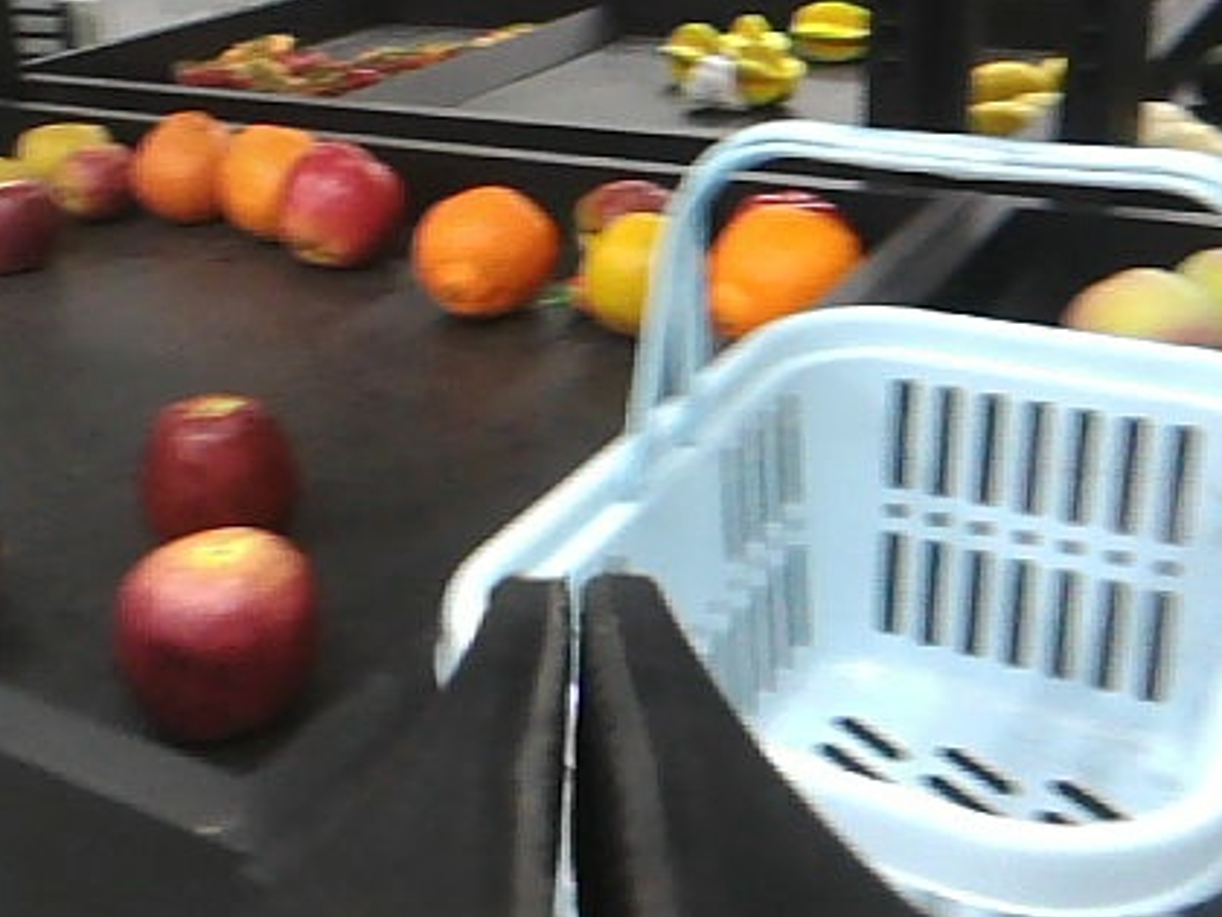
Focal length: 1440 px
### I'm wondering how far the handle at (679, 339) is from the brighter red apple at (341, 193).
about 0.667 metres

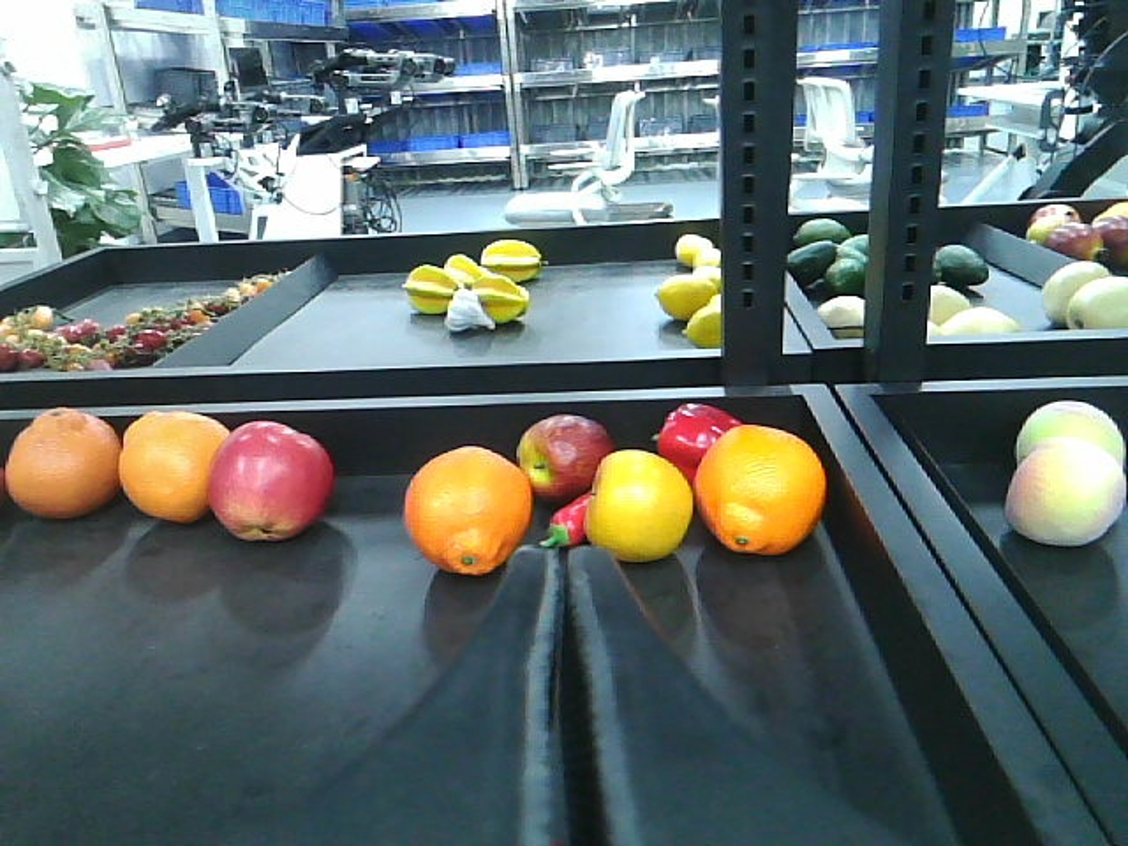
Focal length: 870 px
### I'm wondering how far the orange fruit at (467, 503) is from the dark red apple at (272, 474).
about 0.171 metres

